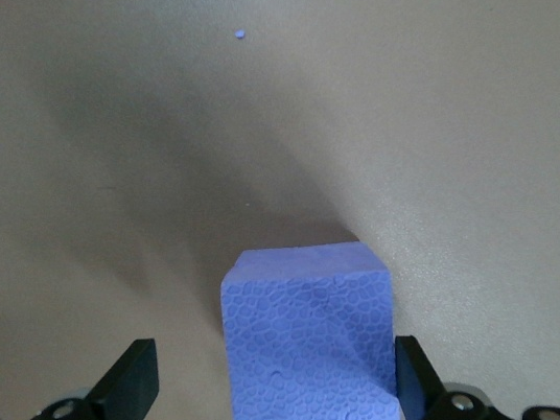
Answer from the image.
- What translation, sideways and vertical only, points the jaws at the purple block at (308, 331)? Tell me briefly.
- 0.012 m right and 0.015 m up.
